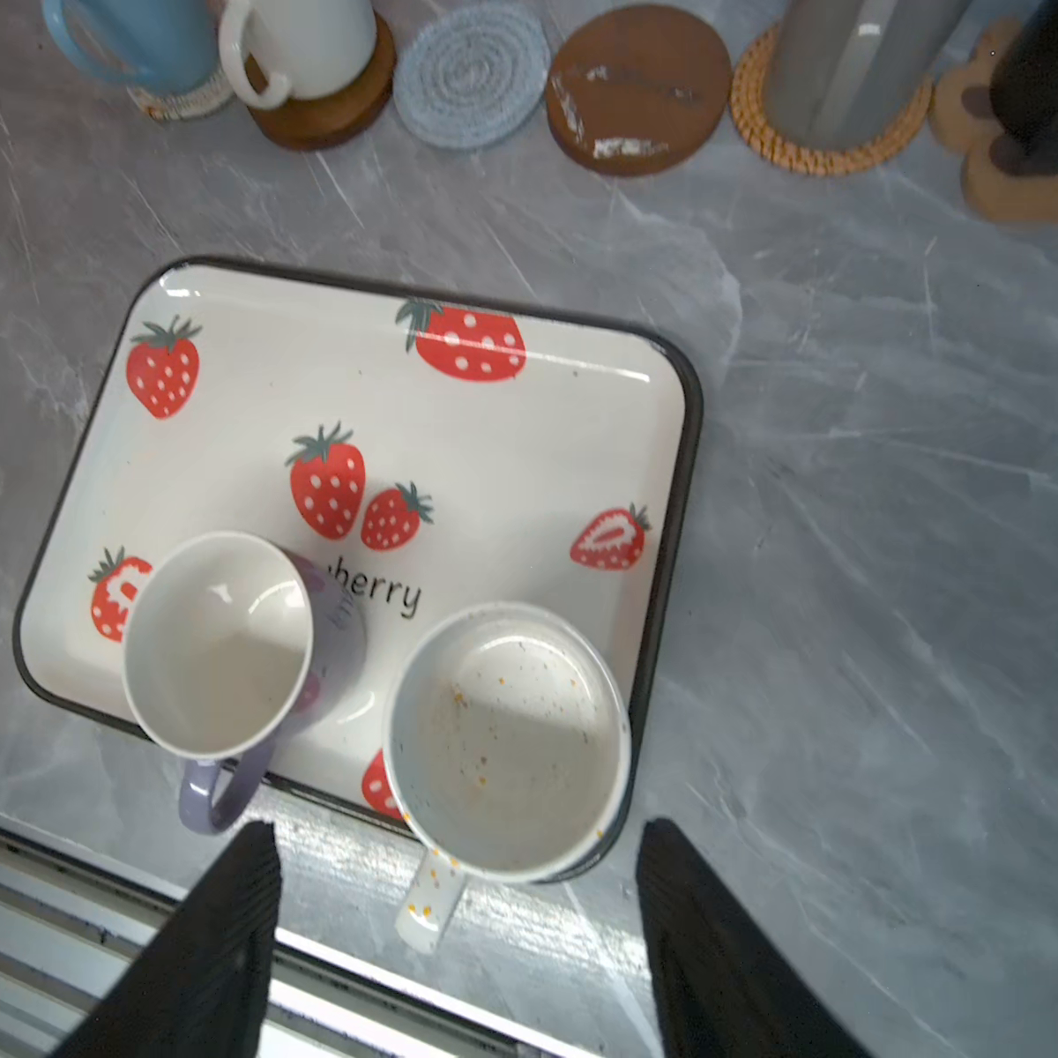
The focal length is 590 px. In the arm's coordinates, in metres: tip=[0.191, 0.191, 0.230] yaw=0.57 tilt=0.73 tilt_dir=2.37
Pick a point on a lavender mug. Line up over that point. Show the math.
Lavender mug: pixel (219, 642)
Where the gripper would land: (543, 724)
Gap right in the image ≈ -0.165 m
Gap up in the image ≈ 0.038 m
Image right, in the arm's axes = (cos(yaw), sin(yaw)) = (cos(0.57), sin(0.57)) = (0.842, 0.540)
Image up, in the arm's axes = (-sin(yaw), cos(yaw)) = (-0.540, 0.842)
Move = gap right × image right + gap up × image up = -0.165 × (0.842, 0.540) + 0.038 × (-0.540, 0.842) = (-0.159, -0.057) m
New position = tip + move = (0.191, 0.191) + (-0.159, -0.057) = (0.032, 0.134) m
Distance to move = √((-0.159)² + (-0.057)²) = 0.169 m
Already lined up (within 0.02 m)? 0.169 ≥ 0.02, so no
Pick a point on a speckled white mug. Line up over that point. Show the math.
Speckled white mug: pixel (506, 737)
Where the gripper would land: (543, 724)
Gap right in the image ≈ -0.018 m
Gap up in the image ≈ -0.006 m
Image right, in the arm's axes = (cos(yaw), sin(yaw)) = (cos(0.57), sin(0.57)) = (0.842, 0.540)
Image up, in the arm's axes = (-sin(yaw), cos(yaw)) = (-0.540, 0.842)
Move = gap right × image right + gap up × image up = -0.018 × (0.842, 0.540) + (-0.006) × (-0.540, 0.842) = (-0.012, -0.015) m
New position = tip + move = (0.191, 0.191) + (-0.012, -0.015) = (0.179, 0.176) m
Distance to move = √((-0.012)² + (-0.015)²) = 0.019 m
Already lined up (within 0.02 m)? 0.019 < 0.02, so yes
